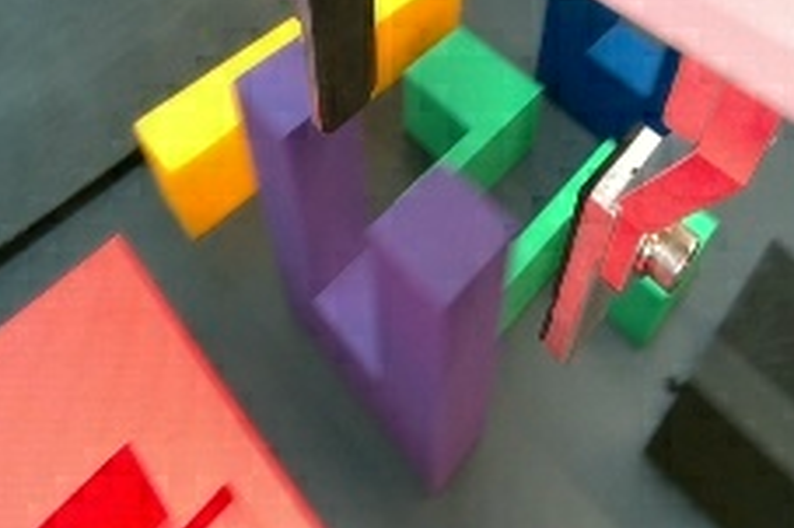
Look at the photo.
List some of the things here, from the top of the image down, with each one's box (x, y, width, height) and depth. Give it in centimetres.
green block: [402, 28, 140, 161], 28.2 cm
purple U-shaped block: [238, 42, 276, 448], 15.7 cm
green block: [500, 140, 116, 192], 24.1 cm
green block: [609, 213, 112, 133], 24.5 cm

